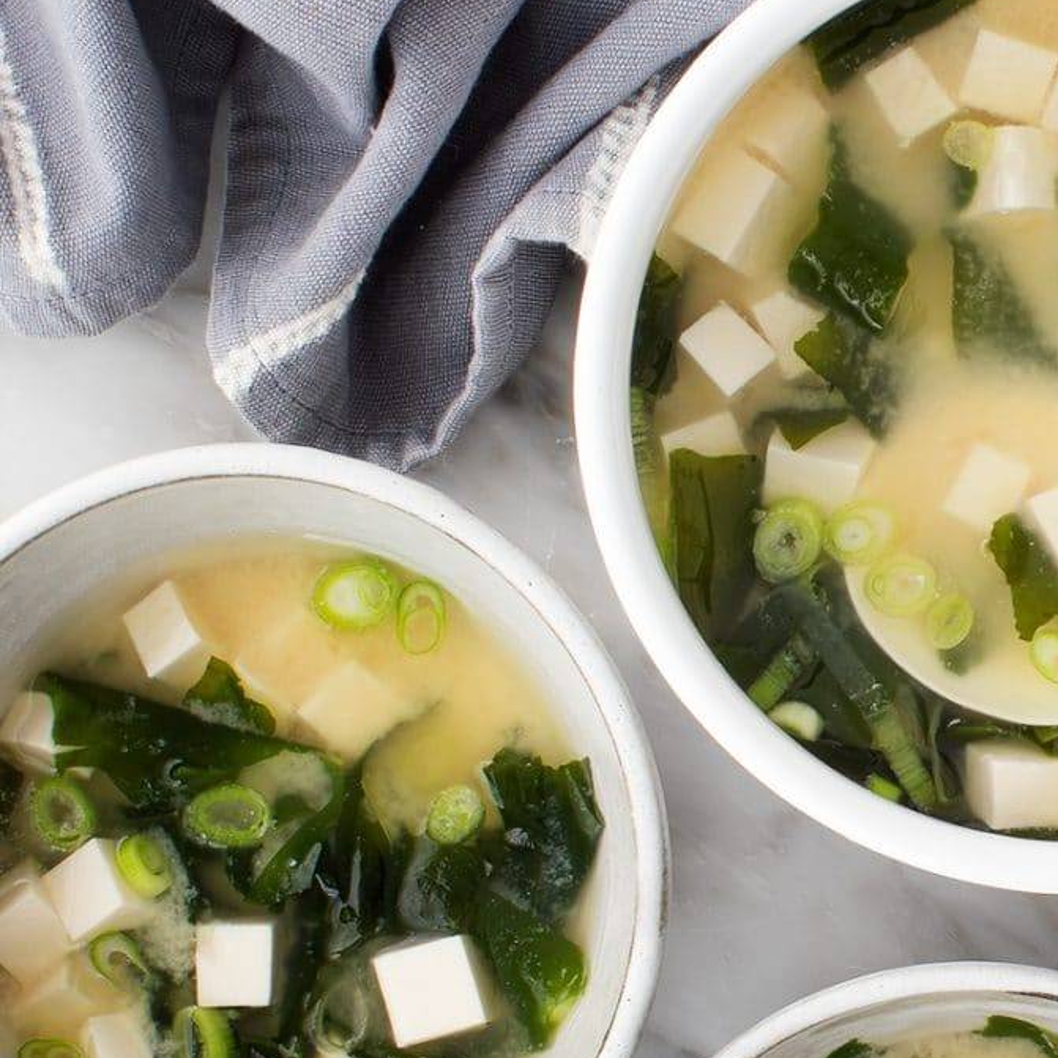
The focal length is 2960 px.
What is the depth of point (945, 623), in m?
0.514
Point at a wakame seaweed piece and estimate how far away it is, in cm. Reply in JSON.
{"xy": [149, 743], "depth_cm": 59.1}
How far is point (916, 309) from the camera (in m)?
0.518
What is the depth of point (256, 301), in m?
0.591
